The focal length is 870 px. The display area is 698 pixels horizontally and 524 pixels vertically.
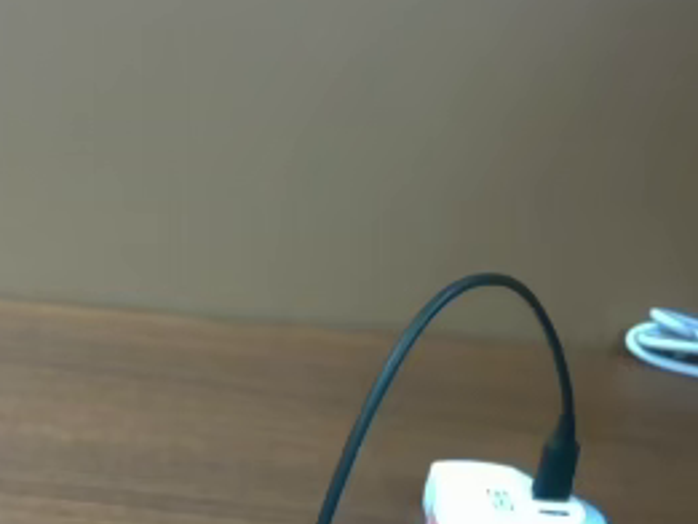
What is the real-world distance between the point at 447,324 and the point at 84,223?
278 mm

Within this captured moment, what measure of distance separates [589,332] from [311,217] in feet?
0.756

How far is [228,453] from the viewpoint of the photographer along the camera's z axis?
462mm

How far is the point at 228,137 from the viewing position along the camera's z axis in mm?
591

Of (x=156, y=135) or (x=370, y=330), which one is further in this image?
(x=370, y=330)

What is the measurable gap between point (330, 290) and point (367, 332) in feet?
0.138

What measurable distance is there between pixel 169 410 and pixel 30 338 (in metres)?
0.126

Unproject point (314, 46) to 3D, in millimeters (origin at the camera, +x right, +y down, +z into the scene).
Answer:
(-25, -138, 578)

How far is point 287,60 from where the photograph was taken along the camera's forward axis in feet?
1.897

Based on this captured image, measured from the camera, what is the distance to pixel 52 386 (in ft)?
1.637

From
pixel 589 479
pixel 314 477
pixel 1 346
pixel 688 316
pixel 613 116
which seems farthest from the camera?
pixel 688 316

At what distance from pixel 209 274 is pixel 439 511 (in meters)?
0.314

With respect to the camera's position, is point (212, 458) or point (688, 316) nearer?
point (212, 458)

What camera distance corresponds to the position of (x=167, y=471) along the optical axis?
0.435 metres

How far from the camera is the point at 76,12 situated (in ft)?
1.800

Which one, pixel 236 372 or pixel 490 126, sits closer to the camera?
pixel 236 372

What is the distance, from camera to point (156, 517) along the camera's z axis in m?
0.399

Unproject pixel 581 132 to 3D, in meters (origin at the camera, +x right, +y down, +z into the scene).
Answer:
(0.153, -0.086, 0.622)

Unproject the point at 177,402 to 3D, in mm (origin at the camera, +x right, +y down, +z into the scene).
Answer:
(-103, 84, 506)

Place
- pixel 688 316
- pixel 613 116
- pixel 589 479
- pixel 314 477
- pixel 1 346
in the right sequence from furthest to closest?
pixel 688 316, pixel 613 116, pixel 1 346, pixel 589 479, pixel 314 477

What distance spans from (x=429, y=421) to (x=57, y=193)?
0.294 meters

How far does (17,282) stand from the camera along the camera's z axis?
60.6 centimetres

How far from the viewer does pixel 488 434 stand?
0.529 metres
